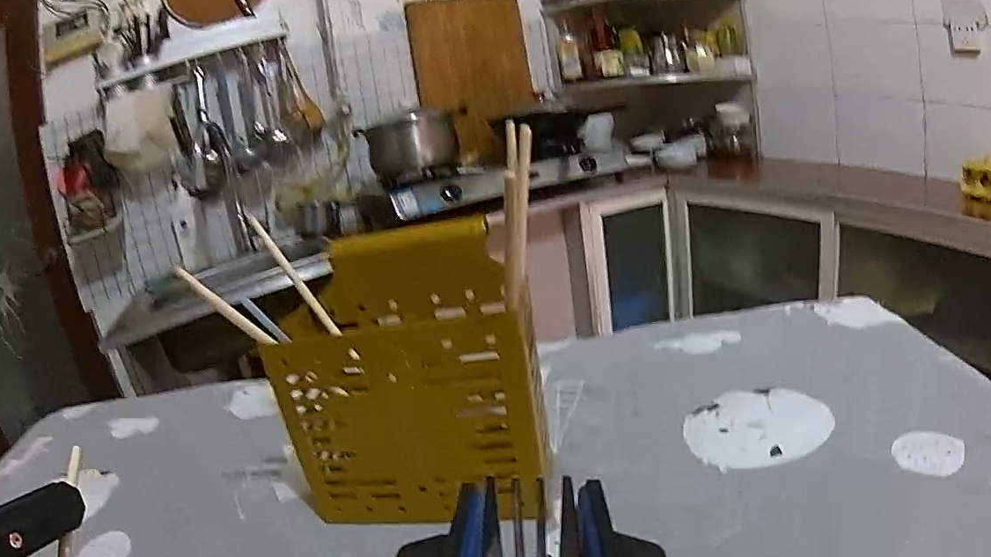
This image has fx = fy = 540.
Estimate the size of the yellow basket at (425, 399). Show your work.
Physical span ≈ 18.4 cm
Edge pixels: (381, 233), (422, 522)
Span in pixels = √((422 - 381)² + (522 - 233)²) = 292 px
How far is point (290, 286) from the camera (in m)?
1.042
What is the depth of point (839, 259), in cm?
113.3
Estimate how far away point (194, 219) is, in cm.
130.3
